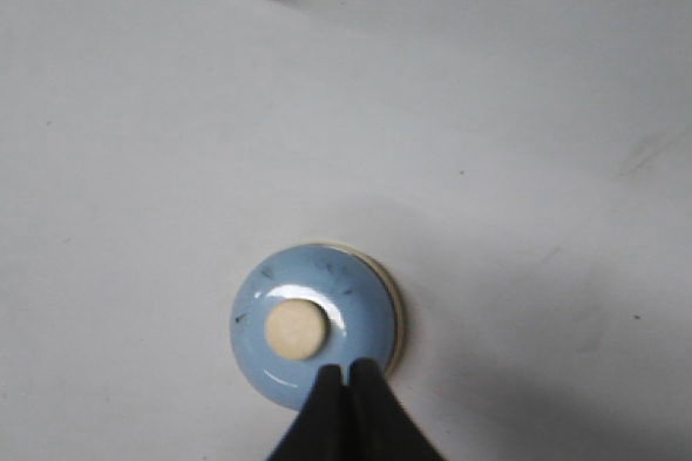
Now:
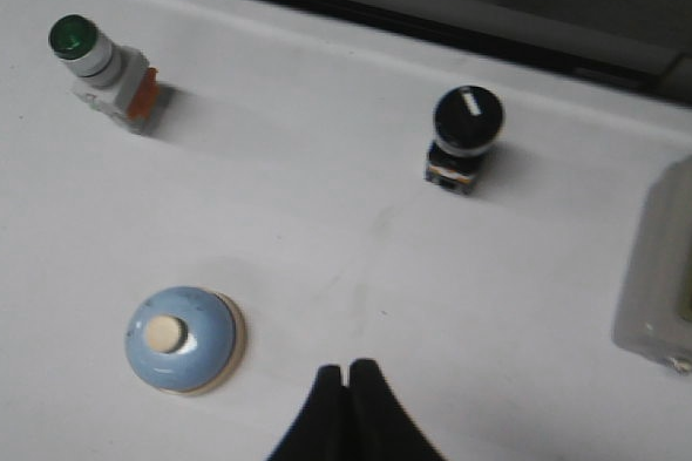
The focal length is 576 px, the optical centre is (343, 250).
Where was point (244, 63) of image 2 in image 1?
out of view
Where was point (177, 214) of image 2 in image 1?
[305, 127]
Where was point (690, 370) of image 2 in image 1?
out of view
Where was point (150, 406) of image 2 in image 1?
[258, 417]
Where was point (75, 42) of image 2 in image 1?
out of view
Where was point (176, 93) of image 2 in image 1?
out of view
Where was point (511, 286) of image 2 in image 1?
out of view
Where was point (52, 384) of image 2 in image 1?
[118, 367]
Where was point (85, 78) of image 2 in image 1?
out of view
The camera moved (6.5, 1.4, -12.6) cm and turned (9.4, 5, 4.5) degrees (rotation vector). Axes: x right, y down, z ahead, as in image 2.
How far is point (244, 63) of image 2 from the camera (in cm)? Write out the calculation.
Match in image 1: out of view, so can't triangulate
Depth by eye ≈ 38.1 cm
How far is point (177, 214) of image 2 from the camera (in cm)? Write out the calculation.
Match in image 1: (305, 127)
Lens distortion: small
With the camera's turn undone = (305, 127) rotated by (-9.4, -5, -4.5) degrees = (250, 228)
Disparity in x = 250 − 177 = 73 px
Pixels from centre = 250 − 343 = -93 px
Depth = (focal length × move right − pixels from centre × move ahead) / disparity = (576 × 6.5 − (-93) × (-12.6)) / 73 = (3744 − 1171.8) / 73 = 2572.2 / 73 = 35.2 cm
